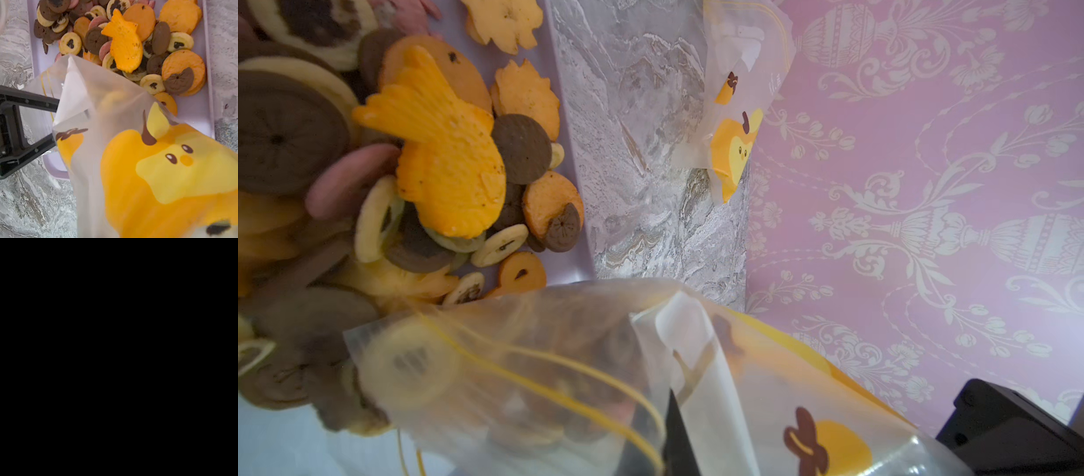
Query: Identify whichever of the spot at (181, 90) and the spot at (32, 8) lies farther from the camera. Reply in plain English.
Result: My answer is the spot at (32, 8).
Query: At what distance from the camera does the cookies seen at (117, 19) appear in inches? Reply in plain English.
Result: The camera is 9.5 inches from the cookies seen at (117, 19).
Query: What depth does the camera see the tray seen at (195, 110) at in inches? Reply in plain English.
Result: Its depth is about 10.1 inches.
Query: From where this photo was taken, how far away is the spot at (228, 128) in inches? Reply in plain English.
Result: It's 9.6 inches away.
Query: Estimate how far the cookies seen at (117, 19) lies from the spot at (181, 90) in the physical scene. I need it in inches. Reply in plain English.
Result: Approximately 3.8 inches.
